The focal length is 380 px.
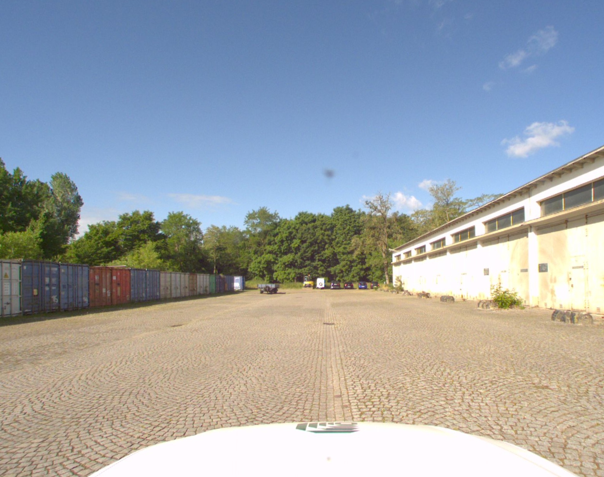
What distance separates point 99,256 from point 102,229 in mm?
4980

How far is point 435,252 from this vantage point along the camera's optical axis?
107ft

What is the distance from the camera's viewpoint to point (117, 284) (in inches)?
1029

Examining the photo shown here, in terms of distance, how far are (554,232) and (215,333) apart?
14387 millimetres

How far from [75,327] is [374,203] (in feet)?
150

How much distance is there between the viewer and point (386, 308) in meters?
20.1

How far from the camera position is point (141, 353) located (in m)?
8.37

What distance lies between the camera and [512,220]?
1931 cm

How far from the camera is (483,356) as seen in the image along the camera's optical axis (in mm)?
6691

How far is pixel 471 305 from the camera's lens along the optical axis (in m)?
19.7

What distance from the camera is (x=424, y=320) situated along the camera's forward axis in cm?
1336

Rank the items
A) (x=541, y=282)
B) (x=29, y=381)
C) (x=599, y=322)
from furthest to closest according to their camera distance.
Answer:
(x=541, y=282), (x=599, y=322), (x=29, y=381)

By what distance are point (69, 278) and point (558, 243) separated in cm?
2442

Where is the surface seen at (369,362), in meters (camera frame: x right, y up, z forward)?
(1.30, -2.33, 6.89)

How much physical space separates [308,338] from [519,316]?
27.1 ft

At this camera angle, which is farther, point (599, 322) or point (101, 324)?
point (101, 324)

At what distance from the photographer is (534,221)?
53.8 feet

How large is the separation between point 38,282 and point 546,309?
938 inches

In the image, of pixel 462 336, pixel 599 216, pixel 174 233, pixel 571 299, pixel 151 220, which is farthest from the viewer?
pixel 174 233

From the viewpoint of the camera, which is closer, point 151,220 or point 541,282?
point 541,282

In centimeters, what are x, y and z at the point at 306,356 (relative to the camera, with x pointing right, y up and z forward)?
(11, -246, 766)

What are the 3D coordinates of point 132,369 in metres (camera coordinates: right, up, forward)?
(-3.03, -2.34, 6.73)

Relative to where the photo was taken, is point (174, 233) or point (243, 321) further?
point (174, 233)
